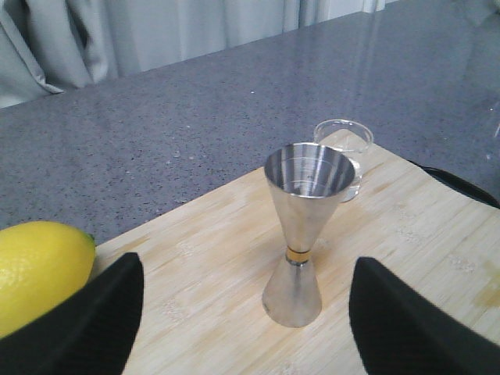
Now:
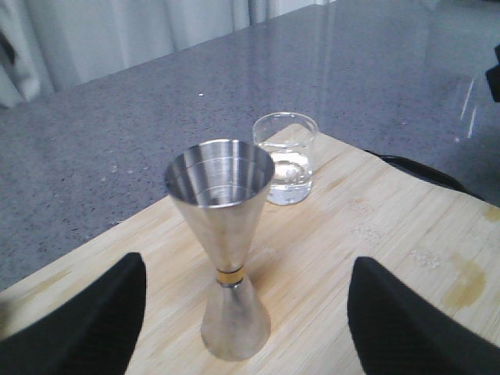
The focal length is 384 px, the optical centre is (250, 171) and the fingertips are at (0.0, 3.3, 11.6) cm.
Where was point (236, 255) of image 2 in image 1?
[309, 239]
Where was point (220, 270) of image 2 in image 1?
[292, 250]
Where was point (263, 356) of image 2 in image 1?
[316, 326]
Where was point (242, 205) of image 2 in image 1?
[325, 199]
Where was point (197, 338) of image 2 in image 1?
[259, 305]
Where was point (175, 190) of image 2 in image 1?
[270, 177]
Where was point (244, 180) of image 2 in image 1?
[324, 179]
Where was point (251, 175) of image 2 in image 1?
[333, 176]
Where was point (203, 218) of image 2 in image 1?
[295, 204]
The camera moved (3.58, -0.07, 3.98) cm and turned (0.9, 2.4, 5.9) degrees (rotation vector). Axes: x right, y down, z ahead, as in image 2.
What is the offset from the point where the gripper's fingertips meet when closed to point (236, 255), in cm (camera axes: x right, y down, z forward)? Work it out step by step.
In image 1: (309, 239)
Lens distortion: small
With the camera's turn undone = (309, 239) rotated by (-0.9, -2.4, -5.9) degrees = (300, 239)
Disparity in x = 300 - 236 = 64 px
Pixels from centre = 300 - 250 = 50 px
Depth = (focal length · move right - pixels from centre · move ahead) / disparity = (384 · 3.58 - 50 · 3.98) / 64 = (1374.72 - 199) / 64 = 1175.72 / 64 = 18.4 cm
Right of the camera = (x - centre x) · depth / focal length = (236 - 250) · 18.4 / 384 = -0.7 cm
Down from the camera = (y - centre y) · depth / focal length = (255 - 171) · 18.4 / 384 = 4.0 cm
From the fingertips = (right, down, depth) - fingertips = (-0.7, 4.0, 18.4) - (0.0, 3.3, 11.6) = (-0.7, 0.7, 6.8) cm
Between the fingers? no
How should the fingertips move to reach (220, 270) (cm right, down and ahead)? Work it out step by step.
In image 1: (292, 250)
Lens distortion: small
With the camera's turn undone = (292, 250) rotated by (-0.9, -2.4, -5.9) degrees = (284, 252)
Disparity in x = 284 - 220 = 64 px
Pixels from centre = 284 - 250 = 34 px
Depth = (focal length · move right - pixels from centre · move ahead) / disparity = (384 · 3.58 - 34 · 3.98) / 64 = (1374.72 - 135.32) / 64 = 1239.4 / 64 = 19.4 cm
Right of the camera = (x - centre x) · depth / focal length = (220 - 250) · 19.4 / 384 = -1.5 cm
Down from the camera = (y - centre y) · depth / focal length = (270 - 171) · 19.4 / 384 = 5.0 cm
From the fingertips = (right, down, depth) - fingertips = (-1.5, 5.0, 19.4) - (0.0, 3.3, 11.6) = (-1.5, 1.7, 7.8) cm
Between the fingers? no
